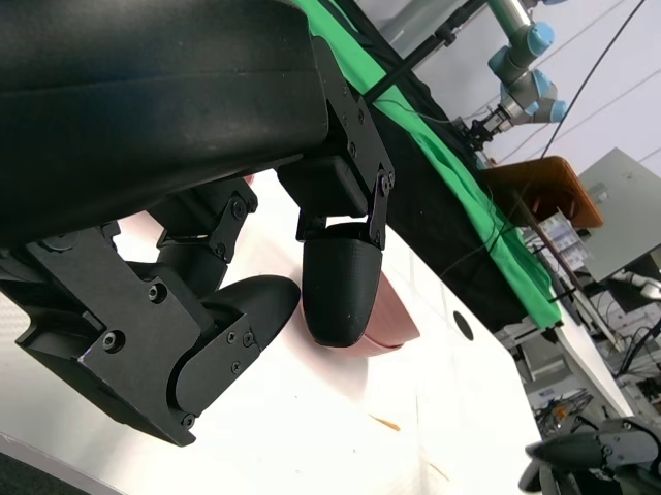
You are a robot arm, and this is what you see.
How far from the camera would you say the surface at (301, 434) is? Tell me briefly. Roughly 293 mm from the viewpoint.
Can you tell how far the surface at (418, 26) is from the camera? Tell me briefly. Maybe 2167 mm.
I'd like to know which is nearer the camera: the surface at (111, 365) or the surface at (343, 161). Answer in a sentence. The surface at (111, 365) is in front.
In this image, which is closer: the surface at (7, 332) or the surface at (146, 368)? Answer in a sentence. That's the surface at (146, 368).
